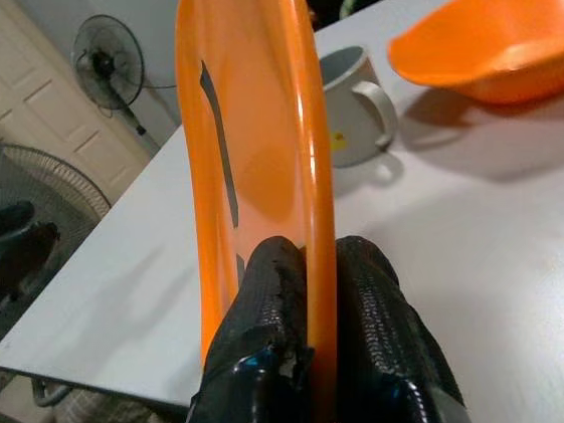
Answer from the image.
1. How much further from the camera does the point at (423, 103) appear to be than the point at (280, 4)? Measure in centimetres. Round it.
30
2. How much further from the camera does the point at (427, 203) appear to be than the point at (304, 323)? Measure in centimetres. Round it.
22
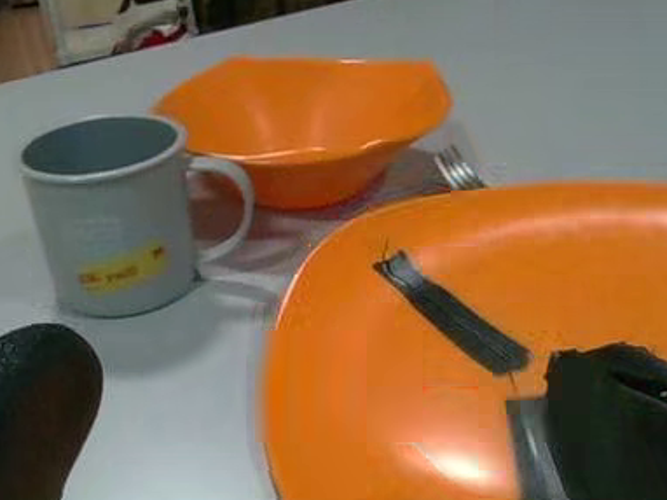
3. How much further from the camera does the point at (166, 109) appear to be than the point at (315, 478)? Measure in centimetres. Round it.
23
